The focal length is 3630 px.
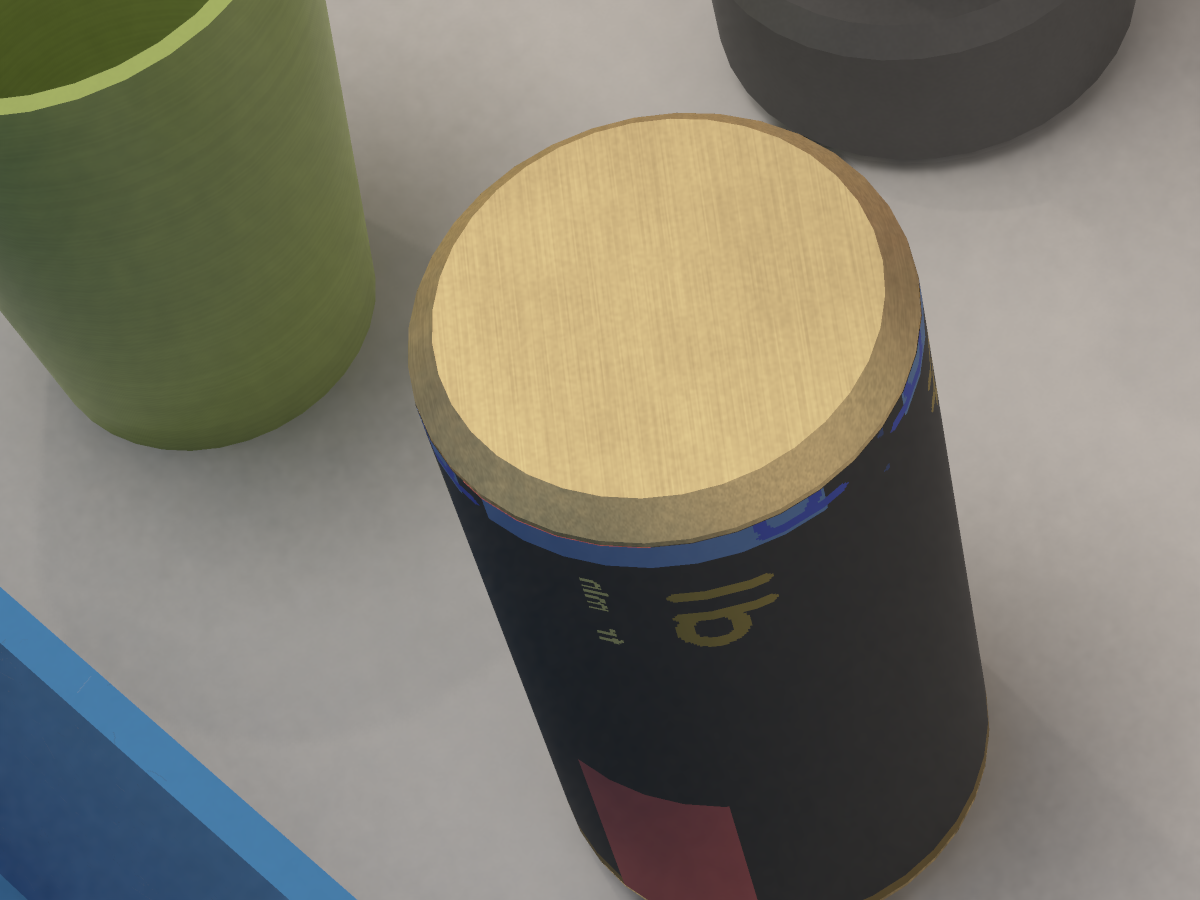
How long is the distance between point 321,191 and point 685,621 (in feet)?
0.453

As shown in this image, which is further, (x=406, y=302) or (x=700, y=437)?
(x=406, y=302)

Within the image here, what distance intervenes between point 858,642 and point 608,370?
5.4cm

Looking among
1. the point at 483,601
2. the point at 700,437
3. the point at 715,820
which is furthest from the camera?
the point at 483,601

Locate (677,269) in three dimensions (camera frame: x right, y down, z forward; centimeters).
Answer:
(1.0, -2.3, 46.1)

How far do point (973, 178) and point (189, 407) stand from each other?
0.449 feet

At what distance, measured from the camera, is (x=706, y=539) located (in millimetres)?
445

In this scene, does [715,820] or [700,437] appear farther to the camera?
[715,820]

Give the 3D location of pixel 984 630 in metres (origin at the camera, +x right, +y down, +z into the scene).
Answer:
(0.060, 0.028, 0.565)

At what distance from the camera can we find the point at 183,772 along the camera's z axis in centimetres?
37.8

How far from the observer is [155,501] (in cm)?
60.4

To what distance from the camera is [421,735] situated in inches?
22.52

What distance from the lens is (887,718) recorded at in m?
0.499

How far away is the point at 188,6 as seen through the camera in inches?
23.69

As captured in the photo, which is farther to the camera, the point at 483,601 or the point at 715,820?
the point at 483,601

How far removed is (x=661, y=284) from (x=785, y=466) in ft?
0.105

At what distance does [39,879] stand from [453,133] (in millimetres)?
168

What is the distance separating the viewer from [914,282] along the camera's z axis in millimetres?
458

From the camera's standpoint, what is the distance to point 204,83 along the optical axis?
52.3 cm

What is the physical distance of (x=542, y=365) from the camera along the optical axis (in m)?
0.456

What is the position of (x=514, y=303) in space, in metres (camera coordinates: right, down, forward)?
(-0.011, -0.019, 0.462)

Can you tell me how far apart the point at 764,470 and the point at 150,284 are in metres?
0.148

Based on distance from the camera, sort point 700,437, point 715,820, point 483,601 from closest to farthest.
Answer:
point 700,437, point 715,820, point 483,601
